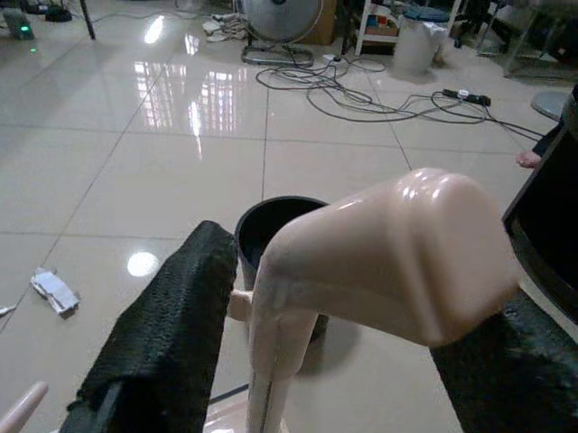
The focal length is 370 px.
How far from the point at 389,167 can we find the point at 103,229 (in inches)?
36.66

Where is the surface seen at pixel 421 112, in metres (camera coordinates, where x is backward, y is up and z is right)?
(-1.618, 0.457, 0.588)

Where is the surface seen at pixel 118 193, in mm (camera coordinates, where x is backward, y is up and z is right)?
(-1092, 65, -509)

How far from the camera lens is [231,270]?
10.1cm

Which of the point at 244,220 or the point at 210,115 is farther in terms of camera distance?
the point at 210,115

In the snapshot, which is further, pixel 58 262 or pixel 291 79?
pixel 291 79

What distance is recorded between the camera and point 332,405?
710 mm

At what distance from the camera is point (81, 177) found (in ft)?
3.739

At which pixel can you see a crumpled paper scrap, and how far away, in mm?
[53,290], 840 mm

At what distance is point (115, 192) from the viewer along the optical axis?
1095 millimetres

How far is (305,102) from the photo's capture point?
1608mm

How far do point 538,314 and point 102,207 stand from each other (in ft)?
3.726

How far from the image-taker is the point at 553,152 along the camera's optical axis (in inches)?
36.64

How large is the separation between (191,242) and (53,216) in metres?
1.112

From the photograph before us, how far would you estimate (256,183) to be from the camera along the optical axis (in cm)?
116.5

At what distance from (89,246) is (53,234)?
11.4 centimetres

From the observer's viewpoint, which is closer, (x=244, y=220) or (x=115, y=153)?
(x=244, y=220)

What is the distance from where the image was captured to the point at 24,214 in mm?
1013
